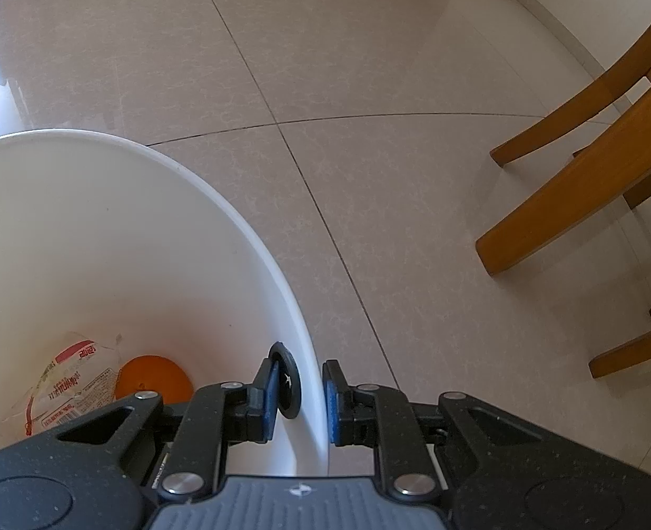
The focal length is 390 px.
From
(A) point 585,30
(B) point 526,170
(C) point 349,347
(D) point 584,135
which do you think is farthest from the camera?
(A) point 585,30

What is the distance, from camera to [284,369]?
116 mm

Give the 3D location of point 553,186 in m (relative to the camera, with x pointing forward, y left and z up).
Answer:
(0.404, -0.274, 0.096)

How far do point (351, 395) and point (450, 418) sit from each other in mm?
28

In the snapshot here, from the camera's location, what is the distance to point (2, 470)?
0.04 metres

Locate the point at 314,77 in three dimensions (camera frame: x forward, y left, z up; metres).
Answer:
(0.598, 0.015, 0.312)

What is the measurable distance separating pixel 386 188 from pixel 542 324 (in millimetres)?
317

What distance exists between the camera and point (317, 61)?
2.039ft

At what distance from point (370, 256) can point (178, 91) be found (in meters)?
0.36

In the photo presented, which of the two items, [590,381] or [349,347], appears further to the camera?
[590,381]

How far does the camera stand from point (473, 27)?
3.120 ft

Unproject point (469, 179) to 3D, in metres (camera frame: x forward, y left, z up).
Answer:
(0.605, -0.238, 0.143)

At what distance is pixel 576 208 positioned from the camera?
0.38 meters

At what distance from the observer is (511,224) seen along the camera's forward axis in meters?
0.48

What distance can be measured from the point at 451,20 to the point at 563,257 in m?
0.75

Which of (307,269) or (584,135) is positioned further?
(584,135)

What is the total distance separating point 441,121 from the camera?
2.143ft

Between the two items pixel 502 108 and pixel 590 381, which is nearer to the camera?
pixel 590 381

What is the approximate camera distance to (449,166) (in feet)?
1.97

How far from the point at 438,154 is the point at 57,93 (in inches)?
24.15

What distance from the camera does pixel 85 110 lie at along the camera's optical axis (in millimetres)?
445

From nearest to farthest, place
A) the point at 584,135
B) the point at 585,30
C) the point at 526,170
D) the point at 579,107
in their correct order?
the point at 579,107, the point at 526,170, the point at 584,135, the point at 585,30

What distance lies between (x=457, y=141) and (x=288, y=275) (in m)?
0.42
